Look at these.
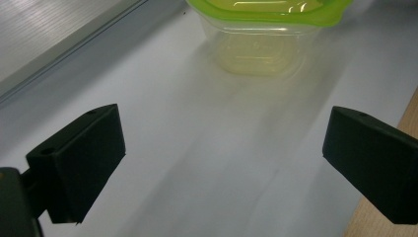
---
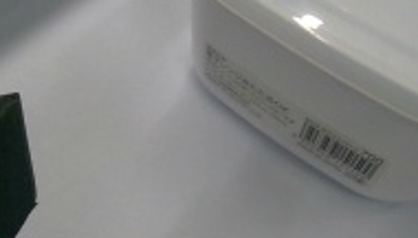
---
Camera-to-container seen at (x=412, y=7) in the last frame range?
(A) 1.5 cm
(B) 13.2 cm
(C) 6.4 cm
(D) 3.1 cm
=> B
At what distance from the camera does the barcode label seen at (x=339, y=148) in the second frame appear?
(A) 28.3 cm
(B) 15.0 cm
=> B
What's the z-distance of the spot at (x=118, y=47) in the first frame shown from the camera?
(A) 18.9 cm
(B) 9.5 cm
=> A
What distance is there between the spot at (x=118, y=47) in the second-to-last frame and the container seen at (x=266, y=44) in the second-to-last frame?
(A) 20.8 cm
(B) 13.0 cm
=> B
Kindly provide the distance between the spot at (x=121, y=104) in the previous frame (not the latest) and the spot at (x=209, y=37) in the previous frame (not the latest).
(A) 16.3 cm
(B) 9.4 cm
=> B
